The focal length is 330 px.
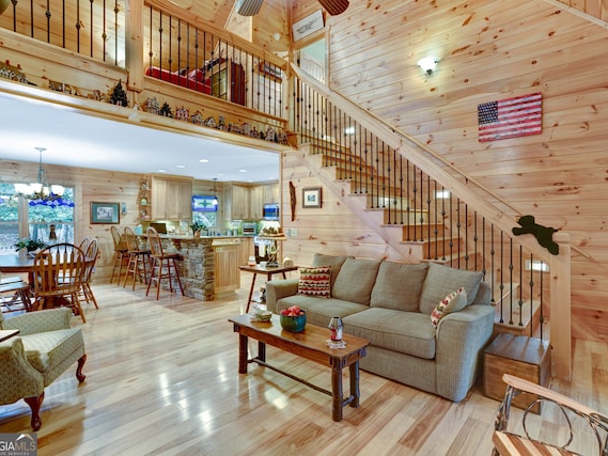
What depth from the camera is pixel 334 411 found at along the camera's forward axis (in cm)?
213

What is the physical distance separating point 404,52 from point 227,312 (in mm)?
4403

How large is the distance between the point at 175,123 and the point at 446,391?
3.74 meters

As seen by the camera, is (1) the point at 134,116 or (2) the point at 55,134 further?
(2) the point at 55,134

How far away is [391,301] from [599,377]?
5.72 feet

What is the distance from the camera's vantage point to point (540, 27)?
3.54 m

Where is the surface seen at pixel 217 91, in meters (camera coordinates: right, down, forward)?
(-1.62, -2.57, 6.28)

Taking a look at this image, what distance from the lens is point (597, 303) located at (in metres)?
3.40

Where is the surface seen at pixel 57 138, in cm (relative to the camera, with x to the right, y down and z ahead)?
(-322, -117, 440)

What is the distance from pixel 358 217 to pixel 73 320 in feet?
12.6

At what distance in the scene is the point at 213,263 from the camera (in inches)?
214

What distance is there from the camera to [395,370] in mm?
2618

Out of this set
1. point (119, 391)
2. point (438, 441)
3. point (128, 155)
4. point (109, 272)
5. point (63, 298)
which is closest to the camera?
point (438, 441)

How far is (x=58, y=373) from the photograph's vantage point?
2.29 meters

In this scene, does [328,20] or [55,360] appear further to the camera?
[328,20]

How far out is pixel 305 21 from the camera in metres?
5.77

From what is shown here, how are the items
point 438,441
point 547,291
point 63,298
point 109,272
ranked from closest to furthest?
point 438,441, point 547,291, point 63,298, point 109,272

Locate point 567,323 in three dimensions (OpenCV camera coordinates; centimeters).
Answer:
(209, 75, 258)

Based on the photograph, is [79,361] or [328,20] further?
[328,20]

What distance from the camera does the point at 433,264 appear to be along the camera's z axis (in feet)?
10.3

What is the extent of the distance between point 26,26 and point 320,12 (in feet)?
15.1

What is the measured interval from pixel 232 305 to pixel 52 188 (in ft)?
11.7

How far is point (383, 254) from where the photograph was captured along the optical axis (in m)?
3.87
